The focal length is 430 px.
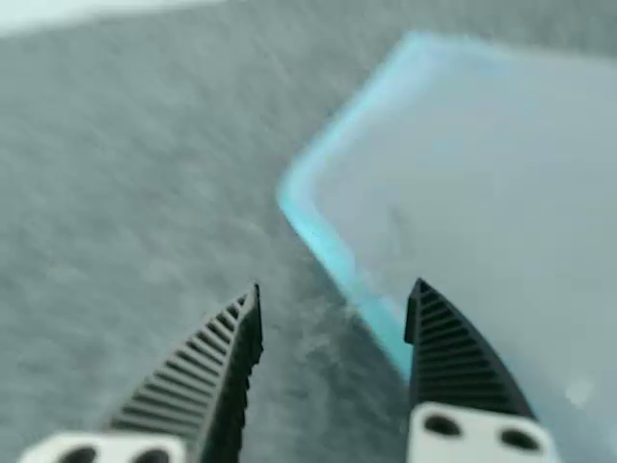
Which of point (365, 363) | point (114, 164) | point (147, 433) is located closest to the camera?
point (147, 433)

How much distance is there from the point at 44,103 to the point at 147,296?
192mm

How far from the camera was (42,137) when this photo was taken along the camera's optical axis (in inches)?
12.08

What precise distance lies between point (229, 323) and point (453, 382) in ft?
0.175

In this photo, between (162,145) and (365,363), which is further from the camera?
(162,145)

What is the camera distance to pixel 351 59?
0.330 meters

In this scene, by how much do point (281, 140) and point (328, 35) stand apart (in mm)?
115

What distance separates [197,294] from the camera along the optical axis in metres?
0.235

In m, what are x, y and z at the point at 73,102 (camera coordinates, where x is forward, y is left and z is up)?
(0.324, 0.173, 0.096)

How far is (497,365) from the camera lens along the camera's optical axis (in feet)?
0.286

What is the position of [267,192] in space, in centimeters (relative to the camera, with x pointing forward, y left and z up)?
(26.8, 2.5, 2.4)

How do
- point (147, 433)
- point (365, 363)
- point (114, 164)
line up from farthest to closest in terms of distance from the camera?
point (114, 164) > point (365, 363) > point (147, 433)

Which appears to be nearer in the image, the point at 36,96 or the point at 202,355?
the point at 202,355

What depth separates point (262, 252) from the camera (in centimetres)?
24.6

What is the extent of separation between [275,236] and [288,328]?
56 millimetres

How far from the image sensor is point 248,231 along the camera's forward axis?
0.254 metres

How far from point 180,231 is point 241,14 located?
215 mm

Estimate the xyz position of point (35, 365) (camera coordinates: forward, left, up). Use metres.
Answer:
(0.222, 0.139, -0.068)

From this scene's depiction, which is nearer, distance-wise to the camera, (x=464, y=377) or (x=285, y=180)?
(x=464, y=377)

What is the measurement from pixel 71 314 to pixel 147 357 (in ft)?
0.170

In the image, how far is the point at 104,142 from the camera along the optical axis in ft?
0.986

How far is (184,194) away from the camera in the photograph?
0.272 m

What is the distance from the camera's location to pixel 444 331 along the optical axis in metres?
0.099
